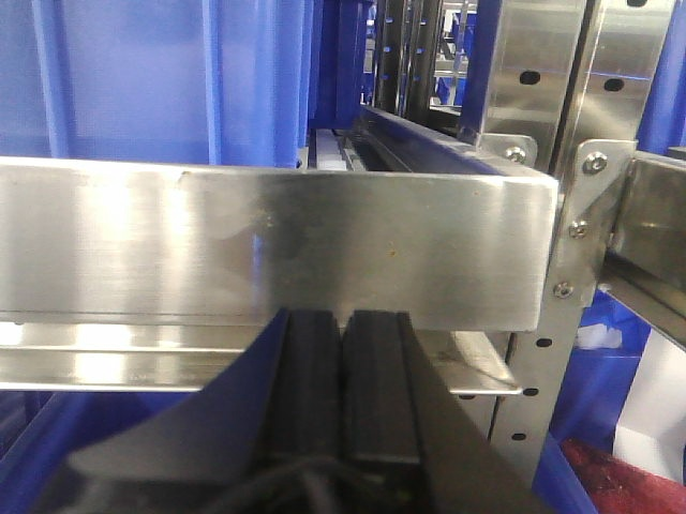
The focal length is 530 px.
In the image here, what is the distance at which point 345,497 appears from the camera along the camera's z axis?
65 millimetres

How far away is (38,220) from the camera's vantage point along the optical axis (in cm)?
21.2

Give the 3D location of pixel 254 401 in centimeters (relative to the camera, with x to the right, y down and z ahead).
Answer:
(-1.1, 2.4, 7.7)

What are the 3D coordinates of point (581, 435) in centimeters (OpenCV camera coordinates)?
(41.5, 33.4, 88.2)

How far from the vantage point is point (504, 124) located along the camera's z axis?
0.33 meters

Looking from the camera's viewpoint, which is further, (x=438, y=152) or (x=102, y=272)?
(x=438, y=152)

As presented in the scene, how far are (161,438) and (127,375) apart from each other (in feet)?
0.61

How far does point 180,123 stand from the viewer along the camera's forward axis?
23.9cm

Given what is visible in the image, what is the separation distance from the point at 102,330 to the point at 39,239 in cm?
5.1

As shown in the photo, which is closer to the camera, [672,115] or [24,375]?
[24,375]

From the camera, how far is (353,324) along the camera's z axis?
10.5 cm

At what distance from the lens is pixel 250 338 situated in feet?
0.81

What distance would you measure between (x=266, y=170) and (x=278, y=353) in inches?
4.88

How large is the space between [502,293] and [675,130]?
411 millimetres

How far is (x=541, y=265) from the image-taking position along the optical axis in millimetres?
223

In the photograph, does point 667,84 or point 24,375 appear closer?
point 24,375

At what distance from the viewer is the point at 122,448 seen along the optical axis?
64mm

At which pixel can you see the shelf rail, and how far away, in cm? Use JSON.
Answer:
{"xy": [267, 241], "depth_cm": 21.8}
